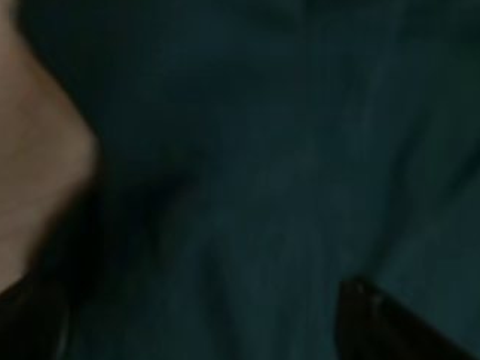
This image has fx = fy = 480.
[request] How far is the fingertip position from the fabric at (375, 106)?
Options: 118 millimeters | 61 millimeters | 32 millimeters | 228 millimeters
[reply] 228 millimeters
